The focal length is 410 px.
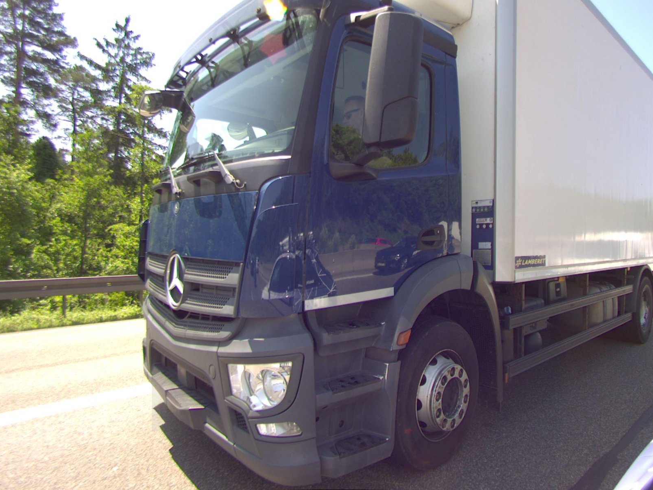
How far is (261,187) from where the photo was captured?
2.30 m

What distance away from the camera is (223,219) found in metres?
2.47

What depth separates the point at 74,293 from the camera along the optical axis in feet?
24.6

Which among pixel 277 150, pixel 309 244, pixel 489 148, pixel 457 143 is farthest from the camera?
pixel 489 148

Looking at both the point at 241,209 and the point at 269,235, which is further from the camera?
the point at 241,209

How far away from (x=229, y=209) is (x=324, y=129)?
2.49 ft

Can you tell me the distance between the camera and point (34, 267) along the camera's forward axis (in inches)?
597

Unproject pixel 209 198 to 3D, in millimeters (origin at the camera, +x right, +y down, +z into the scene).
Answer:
(-759, -289, 2649)

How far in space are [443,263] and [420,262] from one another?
18cm

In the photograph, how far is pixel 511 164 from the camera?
3.12 metres

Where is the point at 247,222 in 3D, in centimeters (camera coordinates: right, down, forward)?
(-45, -13, 235)

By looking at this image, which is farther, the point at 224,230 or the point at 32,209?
the point at 32,209

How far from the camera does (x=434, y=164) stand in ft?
8.97

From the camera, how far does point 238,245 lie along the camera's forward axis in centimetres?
233

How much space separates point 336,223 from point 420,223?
26.4 inches

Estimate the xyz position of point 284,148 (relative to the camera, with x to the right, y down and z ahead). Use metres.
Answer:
(-0.23, -0.52, 2.28)

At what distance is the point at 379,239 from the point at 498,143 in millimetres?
1571

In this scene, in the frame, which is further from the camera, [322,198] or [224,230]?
[224,230]

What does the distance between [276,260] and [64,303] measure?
729cm

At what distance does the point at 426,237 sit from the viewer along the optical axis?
2.67m

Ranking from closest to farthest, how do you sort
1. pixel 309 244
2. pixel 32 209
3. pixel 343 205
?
pixel 309 244, pixel 343 205, pixel 32 209

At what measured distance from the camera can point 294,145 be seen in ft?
7.42

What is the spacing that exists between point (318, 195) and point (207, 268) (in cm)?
96
